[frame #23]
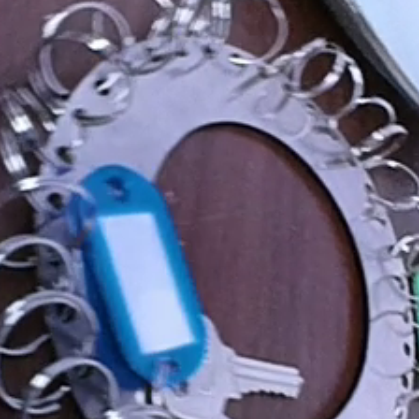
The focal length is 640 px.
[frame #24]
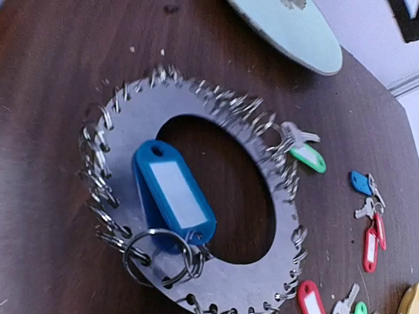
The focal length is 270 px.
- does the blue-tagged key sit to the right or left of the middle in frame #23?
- left
